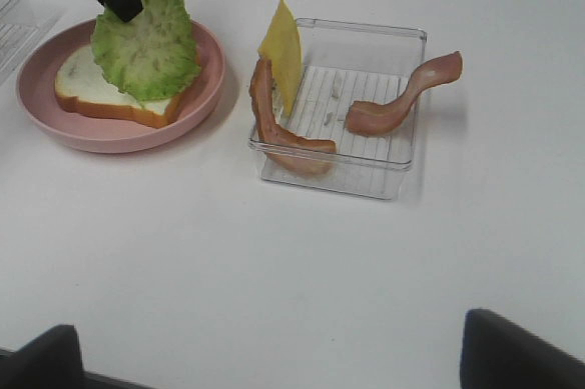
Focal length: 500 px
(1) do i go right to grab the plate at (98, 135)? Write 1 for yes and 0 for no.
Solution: 0
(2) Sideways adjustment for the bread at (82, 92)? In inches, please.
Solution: left: 6.5
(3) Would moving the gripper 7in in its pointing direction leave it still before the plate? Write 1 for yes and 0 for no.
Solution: 1
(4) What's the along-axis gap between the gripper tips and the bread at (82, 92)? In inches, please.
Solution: 15.5
